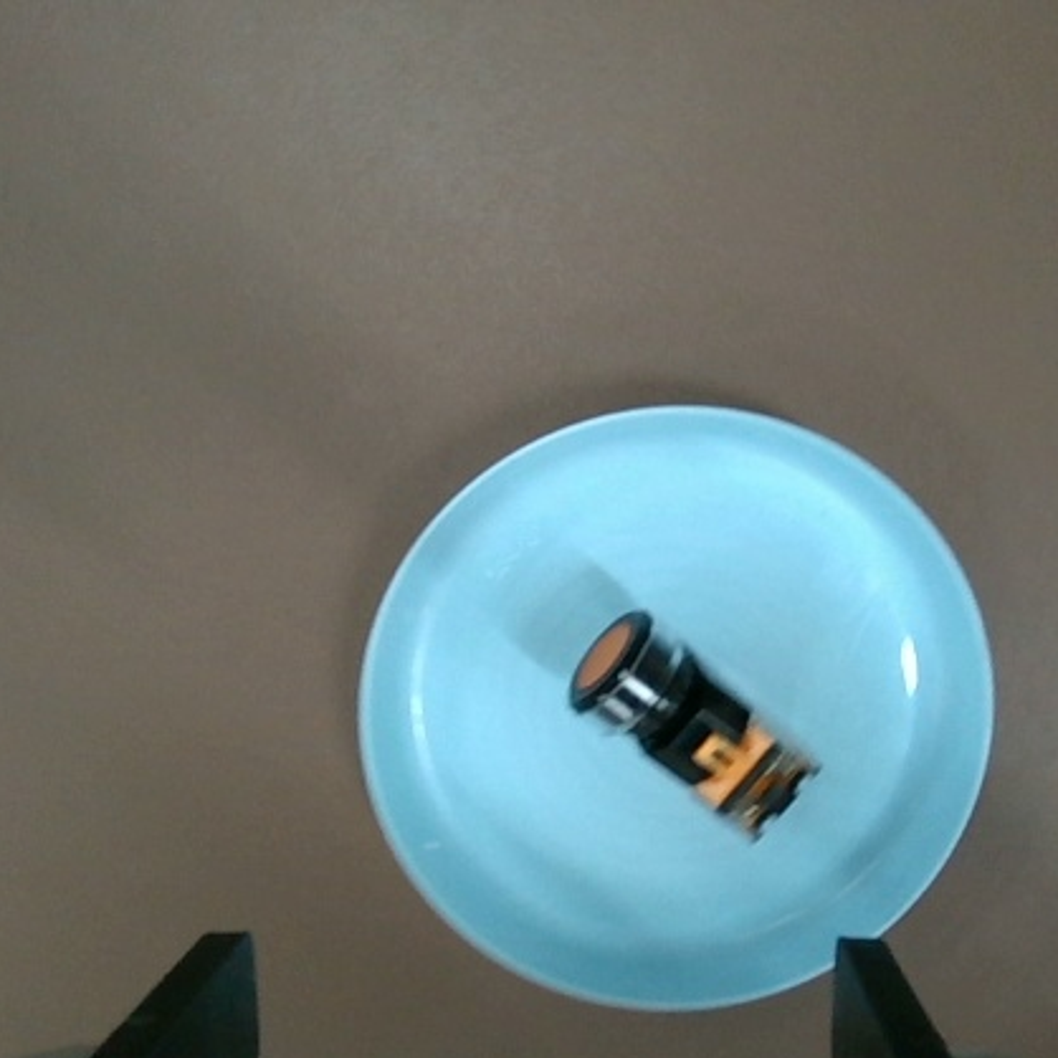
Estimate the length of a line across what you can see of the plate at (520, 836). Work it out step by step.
Physical size ≈ 18.7 cm
Opposite edges: (416, 884), (935, 531)
Size in the image = √((935 - 416)² + (884 - 531)²) = 628 px
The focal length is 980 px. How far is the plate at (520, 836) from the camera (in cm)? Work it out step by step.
Distance = focal length × physical size / size in the image = 980 × 18.7 / 628 = 29.2 cm
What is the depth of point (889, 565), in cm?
28.7
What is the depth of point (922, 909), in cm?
32.4
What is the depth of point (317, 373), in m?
0.29
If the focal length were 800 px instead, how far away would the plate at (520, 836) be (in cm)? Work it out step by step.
Distance = focal length × physical size / size in the image = 800 × 18.7 / 628 = 23.8 cm
